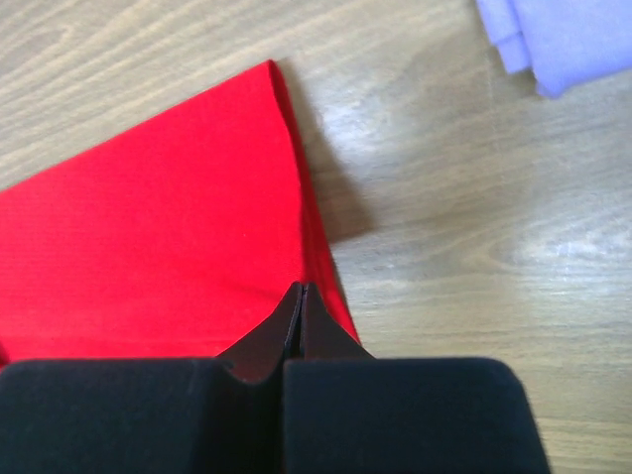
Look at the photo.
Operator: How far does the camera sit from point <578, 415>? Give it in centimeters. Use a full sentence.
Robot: Point <578, 415> lies at roughly 17.6 cm from the camera.
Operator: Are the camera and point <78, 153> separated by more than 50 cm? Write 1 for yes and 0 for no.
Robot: 0
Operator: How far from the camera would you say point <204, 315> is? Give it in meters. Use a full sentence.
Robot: In this image, the depth of point <204, 315> is roughly 0.245 m.
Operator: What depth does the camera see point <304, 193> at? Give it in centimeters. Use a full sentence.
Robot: The distance from the camera to point <304, 193> is 19.2 cm.
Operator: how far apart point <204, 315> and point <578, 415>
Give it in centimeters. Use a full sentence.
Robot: In the real scene, point <204, 315> and point <578, 415> are separated by 20.6 cm, point to point.
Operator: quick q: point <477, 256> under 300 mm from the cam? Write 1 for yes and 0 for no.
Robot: 1
